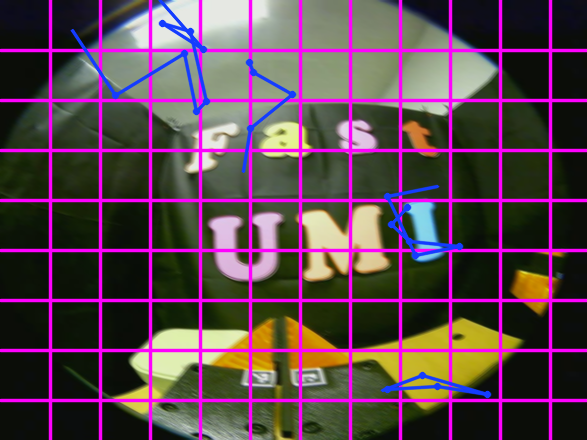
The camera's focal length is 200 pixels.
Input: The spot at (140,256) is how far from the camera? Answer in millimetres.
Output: 649
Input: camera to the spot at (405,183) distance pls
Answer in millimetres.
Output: 714
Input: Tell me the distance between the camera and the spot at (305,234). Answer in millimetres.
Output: 711
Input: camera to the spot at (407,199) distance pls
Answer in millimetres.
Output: 698
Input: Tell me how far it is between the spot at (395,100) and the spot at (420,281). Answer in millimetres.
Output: 1940
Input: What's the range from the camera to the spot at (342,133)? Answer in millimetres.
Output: 805
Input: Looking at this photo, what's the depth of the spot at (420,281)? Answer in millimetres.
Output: 628
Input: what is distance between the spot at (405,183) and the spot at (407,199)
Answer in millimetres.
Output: 81
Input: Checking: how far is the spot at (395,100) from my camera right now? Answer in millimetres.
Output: 1420
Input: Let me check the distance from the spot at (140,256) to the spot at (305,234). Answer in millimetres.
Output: 733
